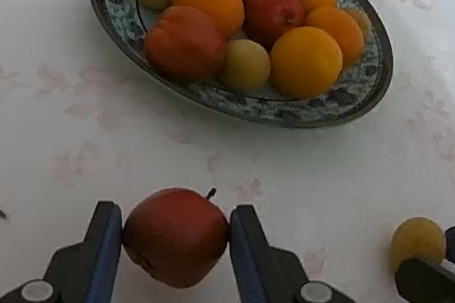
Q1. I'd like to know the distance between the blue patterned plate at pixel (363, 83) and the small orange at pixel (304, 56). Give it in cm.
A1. About 5.4 cm.

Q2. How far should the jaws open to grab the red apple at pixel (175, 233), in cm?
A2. It measures about 2.8 cm.

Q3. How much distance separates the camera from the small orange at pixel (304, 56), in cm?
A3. I'd say 16.9 cm.

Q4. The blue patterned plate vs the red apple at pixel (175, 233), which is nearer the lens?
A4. Should be the red apple.

